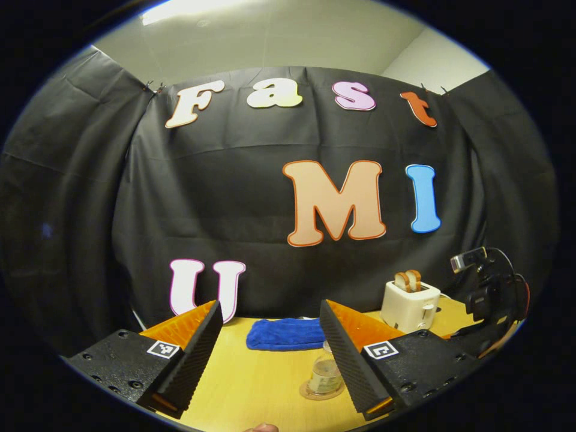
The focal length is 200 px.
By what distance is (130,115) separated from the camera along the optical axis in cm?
58.9

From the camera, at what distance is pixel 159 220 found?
625mm

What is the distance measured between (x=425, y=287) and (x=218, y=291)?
711mm

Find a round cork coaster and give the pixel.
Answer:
(320, 394)

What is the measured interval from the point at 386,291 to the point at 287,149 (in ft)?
2.140

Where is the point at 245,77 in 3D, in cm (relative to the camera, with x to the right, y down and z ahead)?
(-19.0, -78.3, 69.9)

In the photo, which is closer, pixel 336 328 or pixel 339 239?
pixel 336 328

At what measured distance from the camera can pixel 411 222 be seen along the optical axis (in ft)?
2.014

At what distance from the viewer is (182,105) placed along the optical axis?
0.688 metres

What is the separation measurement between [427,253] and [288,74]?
108.8 centimetres

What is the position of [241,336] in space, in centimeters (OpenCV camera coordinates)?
(-13.6, 42.5, 47.4)

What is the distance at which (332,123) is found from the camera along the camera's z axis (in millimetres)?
632

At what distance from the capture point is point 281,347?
16.43 inches

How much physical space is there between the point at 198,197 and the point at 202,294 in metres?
0.414

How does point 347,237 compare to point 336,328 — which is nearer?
point 336,328

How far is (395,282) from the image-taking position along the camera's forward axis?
21.12 inches

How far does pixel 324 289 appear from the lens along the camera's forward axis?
0.614m
